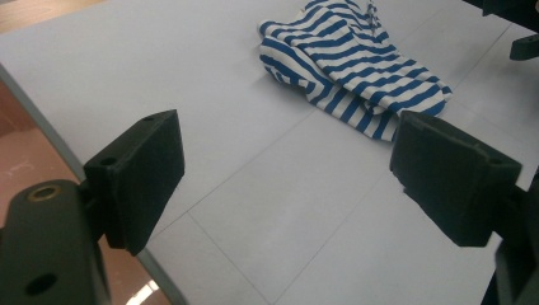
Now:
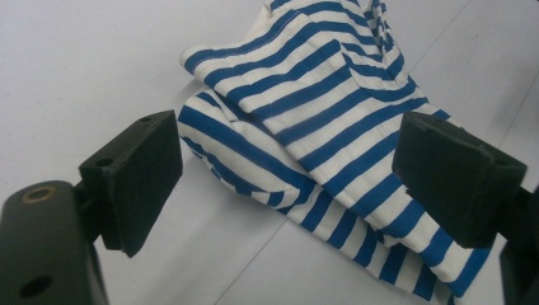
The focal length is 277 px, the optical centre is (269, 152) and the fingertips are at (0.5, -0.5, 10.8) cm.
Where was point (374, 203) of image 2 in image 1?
[365, 85]
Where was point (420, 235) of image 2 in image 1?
[389, 97]
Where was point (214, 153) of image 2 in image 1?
[280, 59]
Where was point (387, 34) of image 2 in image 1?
[377, 22]
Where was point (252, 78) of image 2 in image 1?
[297, 33]
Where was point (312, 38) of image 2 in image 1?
[330, 18]
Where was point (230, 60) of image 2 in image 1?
[284, 27]
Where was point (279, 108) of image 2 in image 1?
[312, 45]
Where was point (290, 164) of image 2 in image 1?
[318, 71]
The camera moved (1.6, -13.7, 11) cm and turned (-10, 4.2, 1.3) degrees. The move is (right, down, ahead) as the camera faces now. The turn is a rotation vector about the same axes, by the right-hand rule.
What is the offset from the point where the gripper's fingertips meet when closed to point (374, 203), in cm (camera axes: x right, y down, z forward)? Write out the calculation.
In image 1: (365, 85)
Lens distortion: small
With the camera's turn undone = (365, 85) rotated by (10, -4.2, -1.3) degrees = (346, 31)
Disparity in y = 31 - 203 = -172 px
Pixels from centre = 31 - 152 = -121 px
Depth = (focal length * move down - pixels from centre * move ahead) / disparity = (277 * (-13.7) - (-121) * 11) / (-172) = (-3794.9 - (-1331)) / (-172) = -2463.9 / (-172) = 14.3 cm
Right of the camera = (x - centre x) * depth / focal length = (374 - 269) * 14.3 / 277 = 5.4 cm
Down from the camera = (y - centre y) * depth / focal length = (203 - 152) * 14.3 / 277 = 2.6 cm
Offset = (right, down, depth) - fingertips = (5.4, 2.6, 14.3) - (0.5, -0.5, 10.8) = (4.9, 3.1, 3.5) cm
Between the fingers? no
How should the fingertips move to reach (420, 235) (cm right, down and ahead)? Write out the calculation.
In image 1: (389, 97)
Lens distortion: small
With the camera's turn undone = (389, 97) rotated by (10, -4.2, -1.3) degrees = (369, 44)
Disparity in y = 44 - 235 = -191 px
Pixels from centre = 44 - 152 = -108 px
Depth = (focal length * move down - pixels from centre * move ahead) / disparity = (277 * (-13.7) - (-108) * 11) / (-191) = (-3794.9 - (-1188)) / (-191) = -2606.9 / (-191) = 13.6 cm
Right of the camera = (x - centre x) * depth / focal length = (420 - 269) * 13.6 / 277 = 7.4 cm
Down from the camera = (y - centre y) * depth / focal length = (235 - 152) * 13.6 / 277 = 4.1 cm
Offset = (right, down, depth) - fingertips = (7.4, 4.1, 13.6) - (0.5, -0.5, 10.8) = (6.9, 4.6, 2.8) cm
Between the fingers? no
